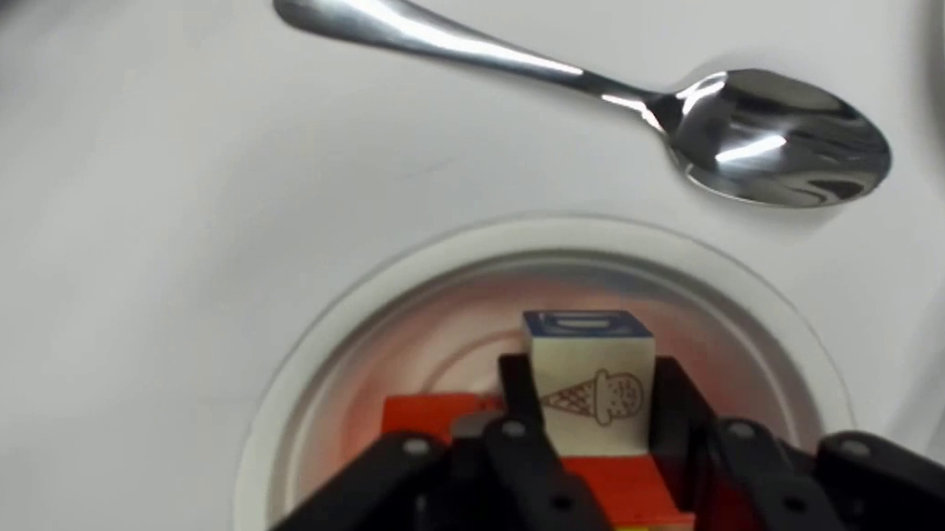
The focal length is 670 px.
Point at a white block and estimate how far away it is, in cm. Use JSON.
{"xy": [590, 345], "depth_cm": 16.0}
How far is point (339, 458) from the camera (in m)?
0.197
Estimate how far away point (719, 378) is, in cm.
20.3
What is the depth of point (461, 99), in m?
0.196
